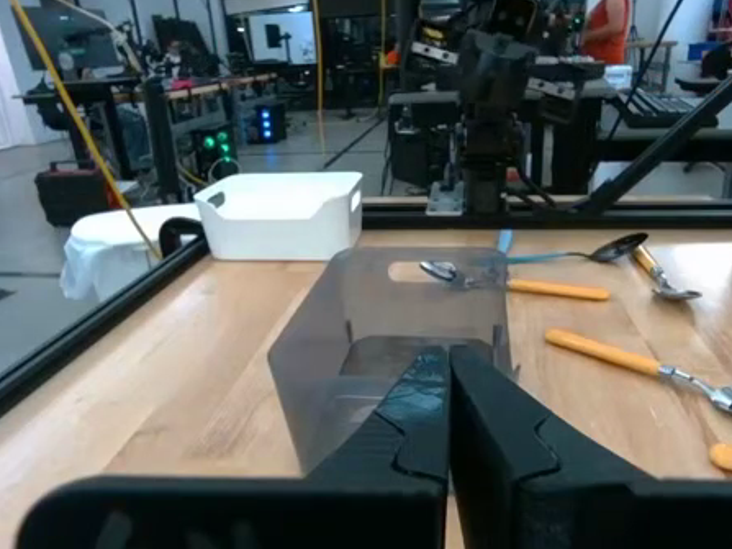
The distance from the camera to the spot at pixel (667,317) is 19 inches.
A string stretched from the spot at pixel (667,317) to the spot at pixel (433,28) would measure 14 inches.
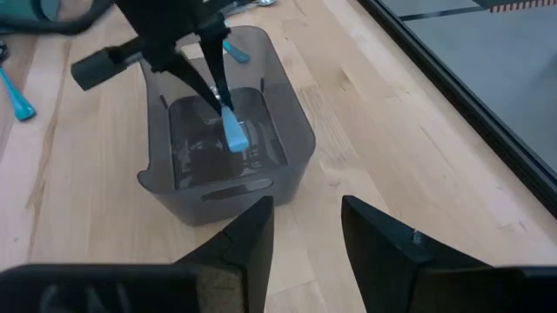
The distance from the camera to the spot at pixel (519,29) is 82 inches.
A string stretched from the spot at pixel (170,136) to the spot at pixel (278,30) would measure 10 inches.
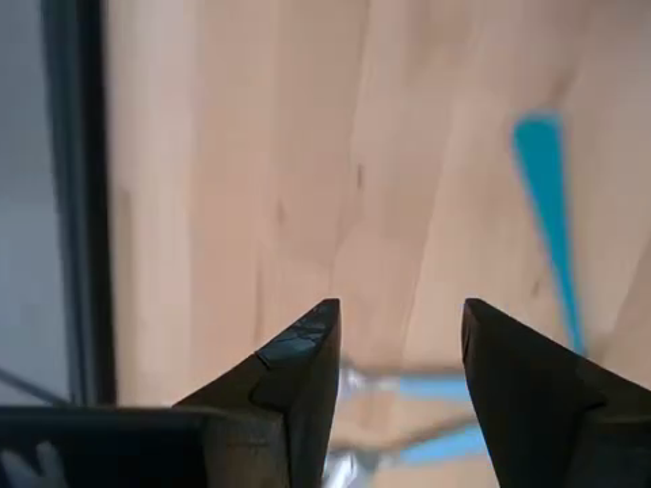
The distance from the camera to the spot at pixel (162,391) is 13 inches.
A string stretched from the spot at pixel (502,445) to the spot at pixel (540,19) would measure 7 inches.
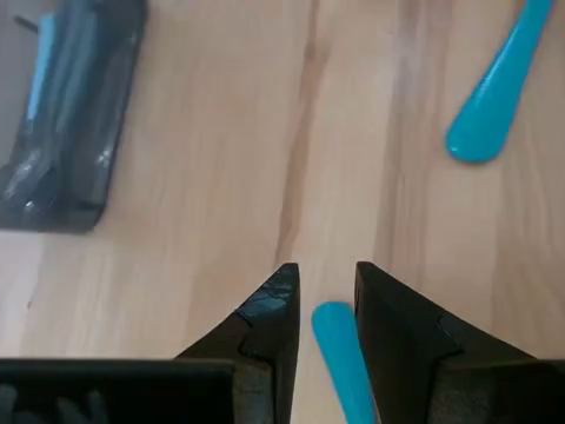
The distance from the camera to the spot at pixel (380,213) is 7 inches.
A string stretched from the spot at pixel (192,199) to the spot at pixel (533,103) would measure 7 inches.
